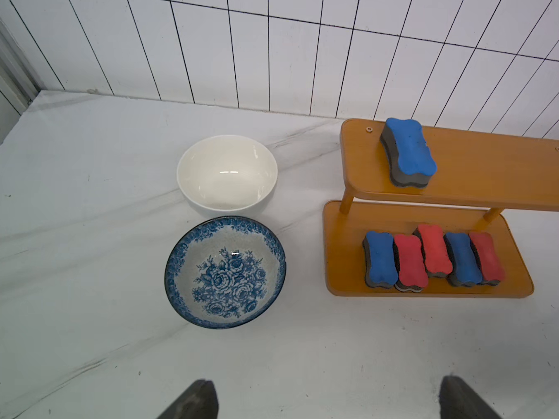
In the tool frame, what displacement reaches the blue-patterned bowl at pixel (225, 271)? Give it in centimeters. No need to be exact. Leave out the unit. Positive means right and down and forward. -11, 10, 21
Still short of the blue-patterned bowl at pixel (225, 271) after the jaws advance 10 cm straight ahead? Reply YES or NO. YES.
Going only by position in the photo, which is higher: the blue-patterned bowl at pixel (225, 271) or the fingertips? The blue-patterned bowl at pixel (225, 271).
